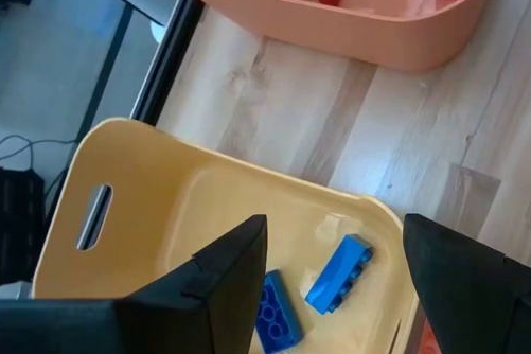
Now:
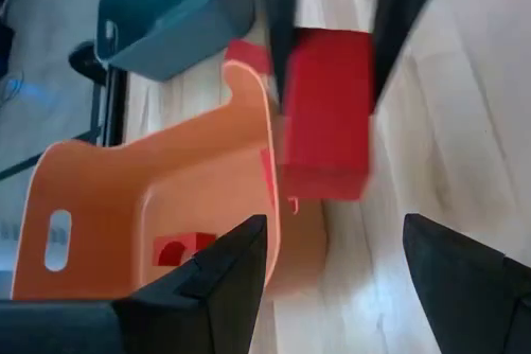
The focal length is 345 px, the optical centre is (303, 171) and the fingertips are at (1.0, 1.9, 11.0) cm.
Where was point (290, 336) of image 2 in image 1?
[375, 113]
